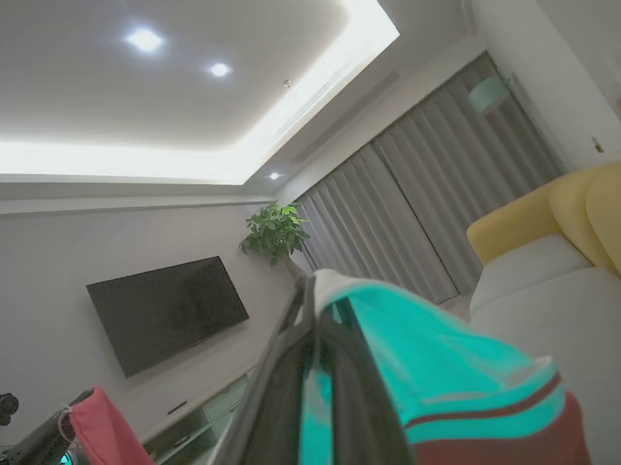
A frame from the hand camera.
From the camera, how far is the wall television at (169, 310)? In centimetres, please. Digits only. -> 262.5
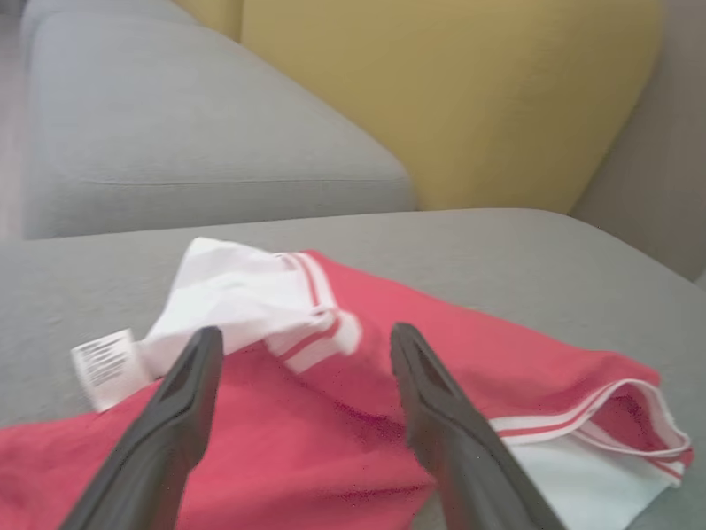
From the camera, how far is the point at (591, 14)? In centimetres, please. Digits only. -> 62.5
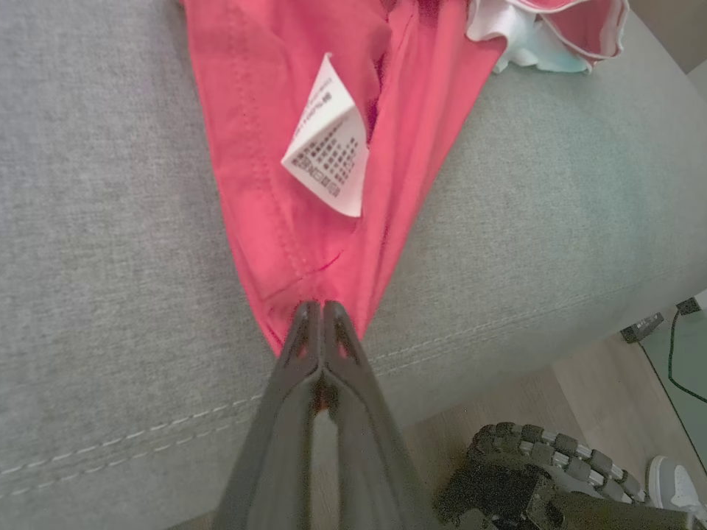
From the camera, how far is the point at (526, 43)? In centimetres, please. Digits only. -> 23.0
